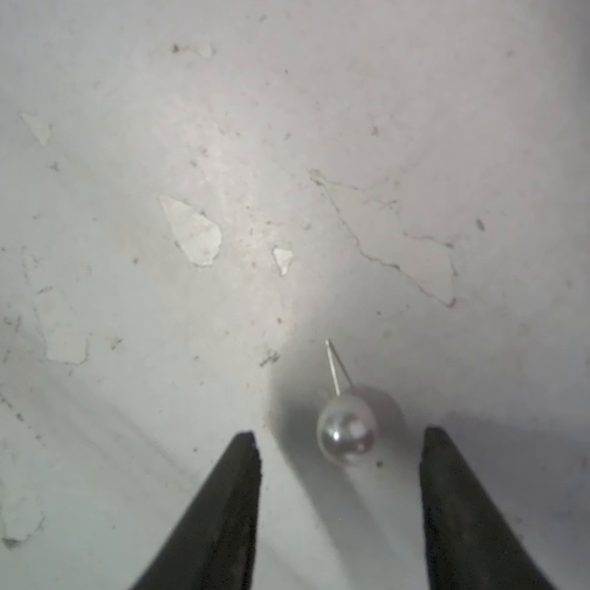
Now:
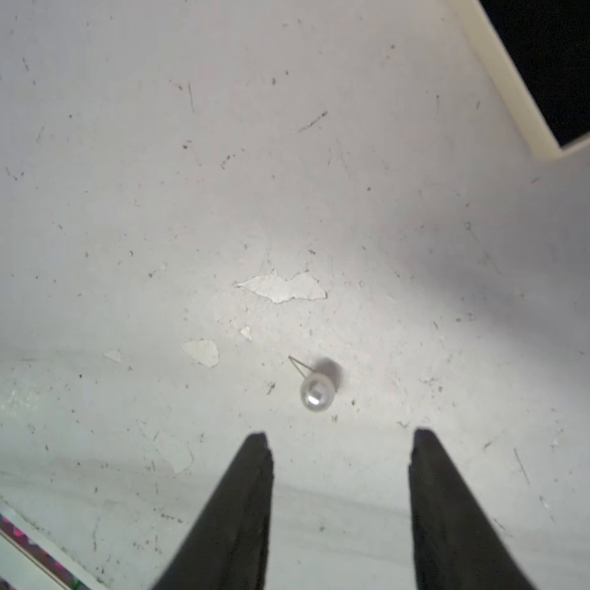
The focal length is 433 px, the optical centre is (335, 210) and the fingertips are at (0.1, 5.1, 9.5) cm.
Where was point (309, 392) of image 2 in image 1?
[339, 422]
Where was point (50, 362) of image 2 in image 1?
out of view
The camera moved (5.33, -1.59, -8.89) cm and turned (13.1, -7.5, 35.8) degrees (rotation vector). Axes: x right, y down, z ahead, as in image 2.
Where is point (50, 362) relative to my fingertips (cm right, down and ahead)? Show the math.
In image 1: out of view, so can't triangulate
Depth ≈ 21.1 cm
Right of the camera ≈ -13.9 cm
Down from the camera ≈ 7.0 cm
Offset = (right, down, depth) - fingertips = (-13.9, 7.0, 21.1) - (0.1, 5.1, 9.5) = (-14.0, 1.9, 11.6) cm
Would closing now pinch that exact spot? no
